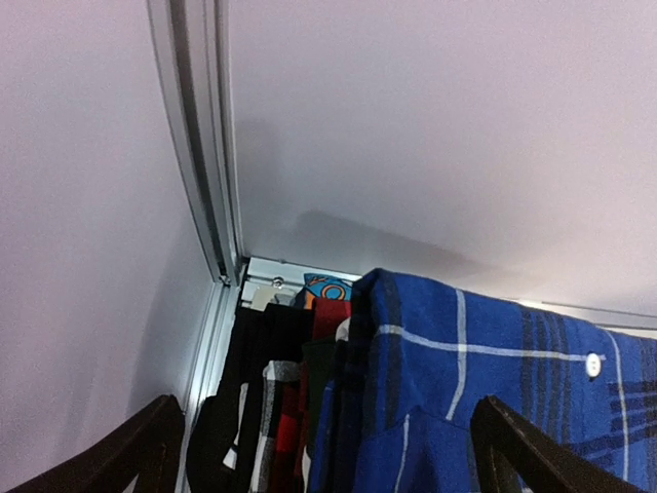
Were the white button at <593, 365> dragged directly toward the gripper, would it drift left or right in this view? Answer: Left
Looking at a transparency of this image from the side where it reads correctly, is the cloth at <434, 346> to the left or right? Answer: Right
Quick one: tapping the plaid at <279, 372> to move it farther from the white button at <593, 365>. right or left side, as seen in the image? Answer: Right
